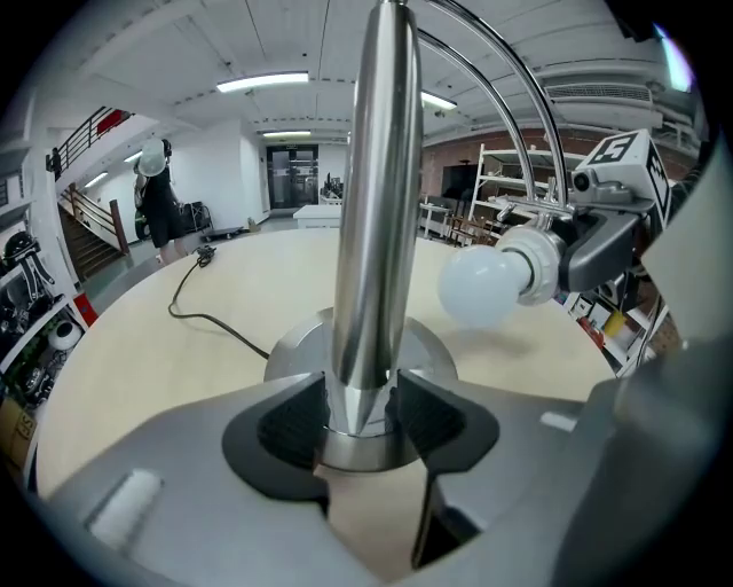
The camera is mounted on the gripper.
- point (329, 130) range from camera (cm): 378
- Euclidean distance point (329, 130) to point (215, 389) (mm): 5912
